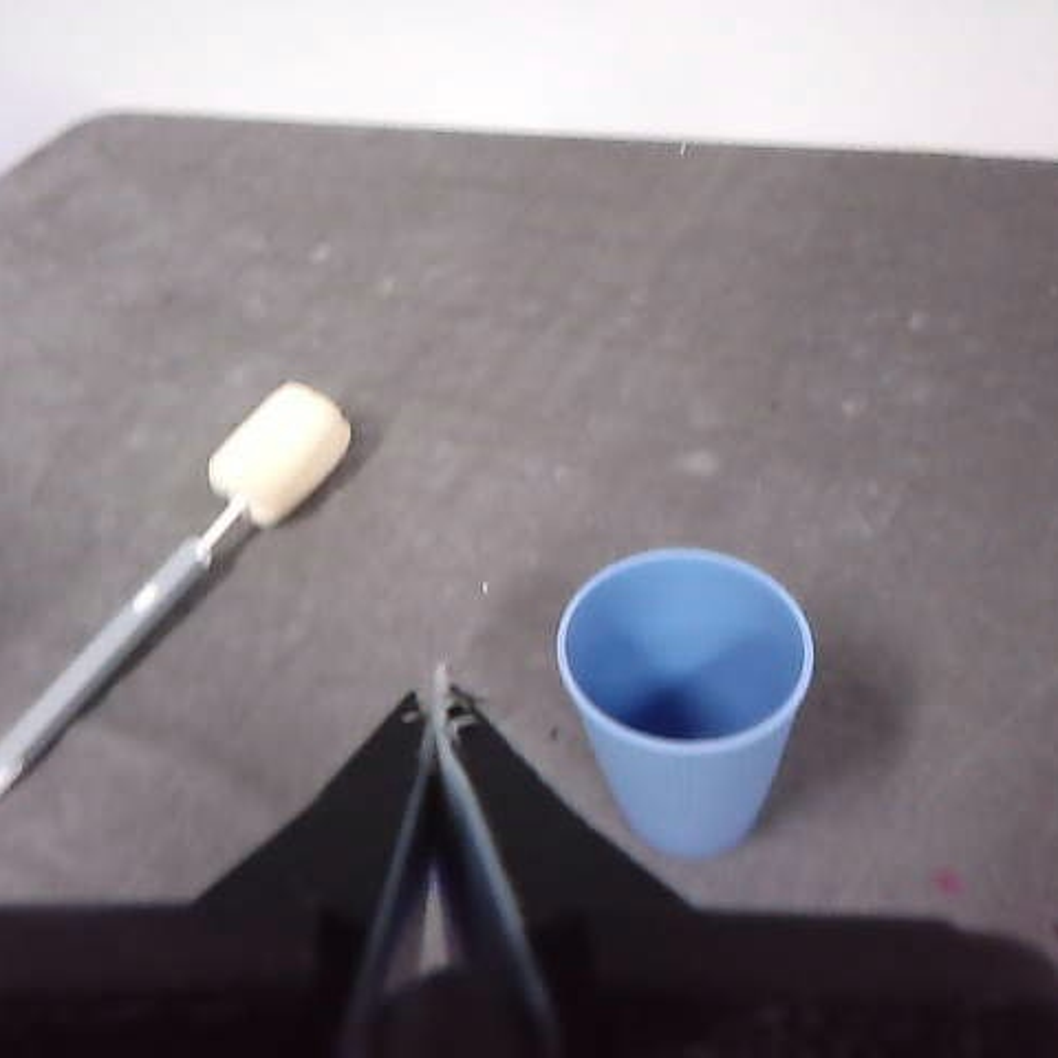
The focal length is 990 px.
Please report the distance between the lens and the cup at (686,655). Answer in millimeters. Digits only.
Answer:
385
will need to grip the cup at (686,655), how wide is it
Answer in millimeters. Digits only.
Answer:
77
